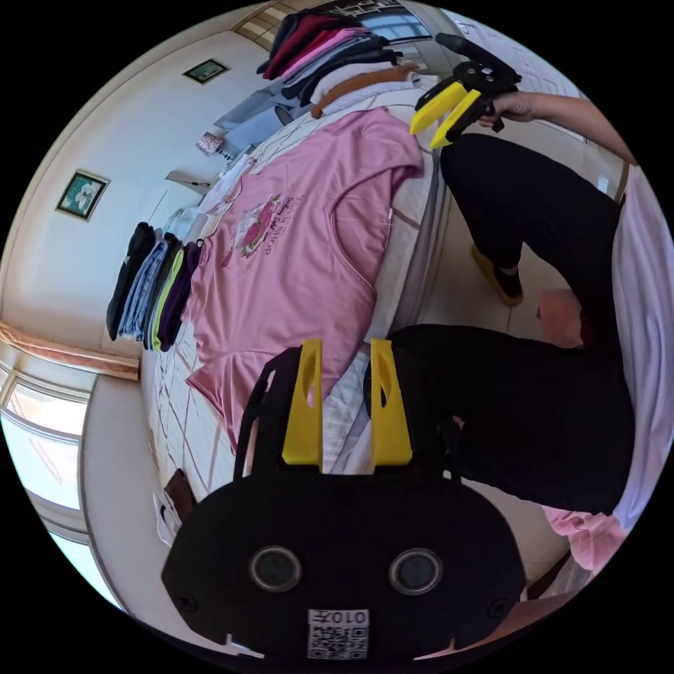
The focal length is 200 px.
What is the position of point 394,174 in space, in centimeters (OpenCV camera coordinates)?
(7.9, -23.9, 20.9)

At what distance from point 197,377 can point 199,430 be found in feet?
0.47

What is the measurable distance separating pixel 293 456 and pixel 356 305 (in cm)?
16.0

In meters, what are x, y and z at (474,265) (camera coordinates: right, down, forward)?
(0.531, -0.309, 0.629)

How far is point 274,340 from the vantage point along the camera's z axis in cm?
22.7

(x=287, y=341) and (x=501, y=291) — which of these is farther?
(x=501, y=291)

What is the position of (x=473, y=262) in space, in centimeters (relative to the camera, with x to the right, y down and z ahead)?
(53.2, -32.3, 63.3)

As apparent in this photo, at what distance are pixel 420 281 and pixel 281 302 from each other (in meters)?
0.19

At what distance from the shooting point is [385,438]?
0.07 metres

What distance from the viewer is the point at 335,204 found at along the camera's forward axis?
22.2cm

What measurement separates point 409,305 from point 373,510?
0.797 ft

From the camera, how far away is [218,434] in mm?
260

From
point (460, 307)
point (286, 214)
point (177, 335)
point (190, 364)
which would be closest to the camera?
point (286, 214)

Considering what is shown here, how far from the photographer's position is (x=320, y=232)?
8.88 inches

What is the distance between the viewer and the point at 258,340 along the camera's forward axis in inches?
9.51

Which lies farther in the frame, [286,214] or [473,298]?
[473,298]

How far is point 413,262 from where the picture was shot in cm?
23.5

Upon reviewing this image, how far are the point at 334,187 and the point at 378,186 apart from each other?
6.5 cm

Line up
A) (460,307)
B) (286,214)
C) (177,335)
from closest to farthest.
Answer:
(286,214), (177,335), (460,307)

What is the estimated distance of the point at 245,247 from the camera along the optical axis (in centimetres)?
32.0

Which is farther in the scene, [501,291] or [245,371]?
[501,291]

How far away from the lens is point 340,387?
216 millimetres

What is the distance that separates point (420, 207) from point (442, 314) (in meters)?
0.53
